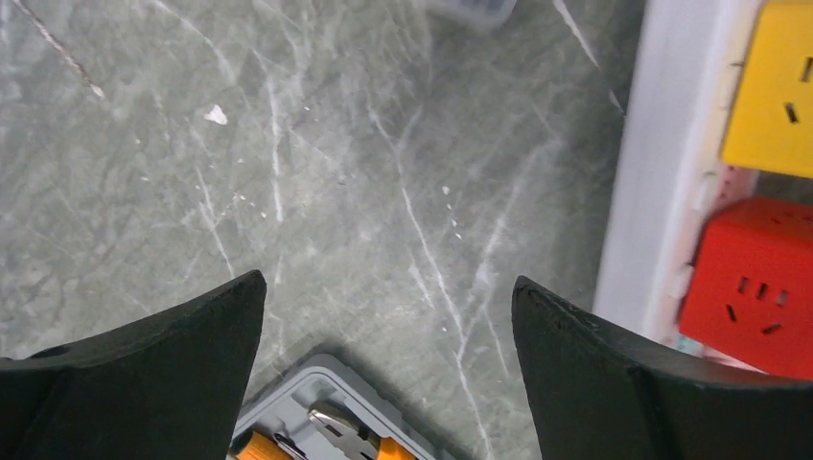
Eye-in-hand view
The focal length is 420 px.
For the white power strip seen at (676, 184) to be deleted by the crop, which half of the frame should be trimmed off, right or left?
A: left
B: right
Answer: B
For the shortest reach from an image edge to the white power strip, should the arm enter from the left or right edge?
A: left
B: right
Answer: B
